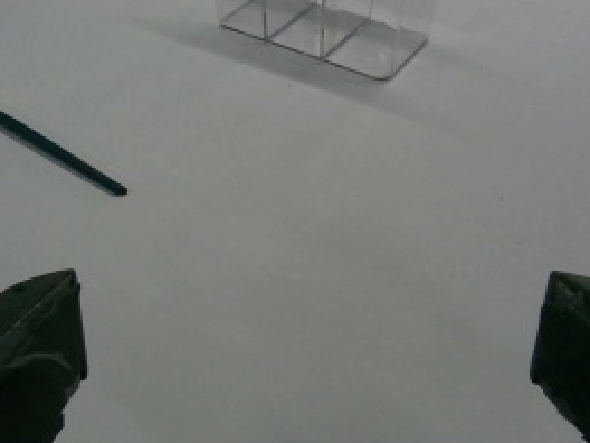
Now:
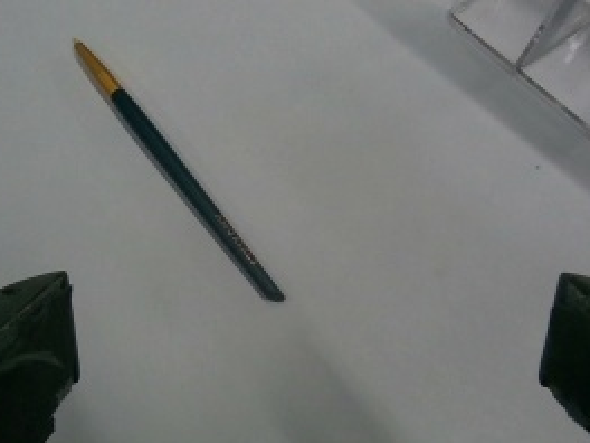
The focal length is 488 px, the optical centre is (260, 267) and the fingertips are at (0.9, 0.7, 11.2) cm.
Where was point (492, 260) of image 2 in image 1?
[269, 138]
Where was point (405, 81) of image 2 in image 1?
[196, 64]
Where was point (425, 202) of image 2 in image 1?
[220, 120]
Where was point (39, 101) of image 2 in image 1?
out of view
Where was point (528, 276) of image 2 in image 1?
[293, 140]
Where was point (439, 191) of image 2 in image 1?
[228, 113]
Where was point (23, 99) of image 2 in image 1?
out of view
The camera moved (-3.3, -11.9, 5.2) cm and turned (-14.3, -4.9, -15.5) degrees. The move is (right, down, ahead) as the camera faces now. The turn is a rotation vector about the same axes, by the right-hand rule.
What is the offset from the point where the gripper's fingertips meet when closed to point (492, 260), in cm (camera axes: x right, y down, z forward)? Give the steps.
In image 1: (269, 138)
Lens distortion: small
Corrected for the turn = (269, 138) rotated by (14.3, 4.9, 15.5) degrees = (370, 9)
Disparity in y = 9 - 260 = -251 px
Pixels from centre = 9 - 267 = -258 px
Depth = (focal length * move down - pixels from centre * move ahead) / disparity = (488 * (-11.9) - (-258) * 5.2) / (-251) = (-5807.2 - (-1341.6)) / (-251) = -4465.6 / (-251) = 17.8 cm
Right of the camera = (x - centre x) * depth / focal length = (492 - 260) * 17.8 / 488 = 8.5 cm
Down from the camera = (y - centre y) * depth / focal length = (260 - 267) * 17.8 / 488 = -0.3 cm
Offset = (right, down, depth) - fingertips = (8.5, -0.3, 17.8) - (0.9, 0.7, 11.2) = (7.6, -1.0, 6.6) cm
Would the fingertips close on that exact spot? no
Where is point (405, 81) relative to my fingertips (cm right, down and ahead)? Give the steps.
In image 1: (196, 64)
Lens distortion: small
Corrected for the turn = (196, 64) rotated by (14.3, 4.9, 15.5) degrees = (314, -103)
Disparity in y = -103 - 81 = -184 px
Pixels from centre = -103 - 267 = -370 px
Depth = (focal length * move down - pixels from centre * move ahead) / disparity = (488 * (-11.9) - (-370) * 5.2) / (-184) = (-5807.2 - (-1924)) / (-184) = -3883.2 / (-184) = 21.1 cm
Right of the camera = (x - centre x) * depth / focal length = (405 - 260) * 21.1 / 488 = 6.3 cm
Down from the camera = (y - centre y) * depth / focal length = (81 - 267) * 21.1 / 488 = -8.0 cm
Offset = (right, down, depth) - fingertips = (6.3, -8.0, 21.1) - (0.9, 0.7, 11.2) = (5.4, -8.7, 9.9) cm
Would the fingertips close on that exact spot? no
